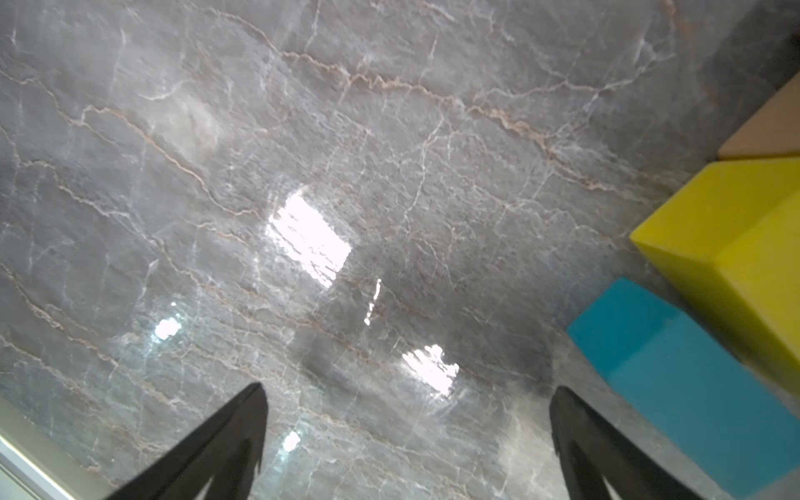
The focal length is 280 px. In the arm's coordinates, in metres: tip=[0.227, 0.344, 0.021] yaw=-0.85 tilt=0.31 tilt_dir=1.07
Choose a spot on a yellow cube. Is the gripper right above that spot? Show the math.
Yellow cube: pixel (721, 238)
Spot straight below the gripper: (410, 378)
Error right in the image ≈ 0.072 m
Error up in the image ≈ 0.056 m
Image right, in the arm's axes = (cos(yaw), sin(yaw)) = (cos(-0.85), sin(-0.85)) = (0.660, -0.751)
Image up, in the arm's axes = (-sin(yaw), cos(yaw)) = (0.751, 0.660)
Move = error right × image right + error up × image up = 0.072 × (0.660, -0.751) + 0.056 × (0.751, 0.660) = (0.090, -0.017) m
New position = tip + move = (0.227, 0.344) + (0.090, -0.017) = (0.317, 0.327) m
Distance to move = √(0.090² + (-0.017)²) = 0.092 m
Lined up (within 0.02 m)? 0.092 ≥ 0.02, so no
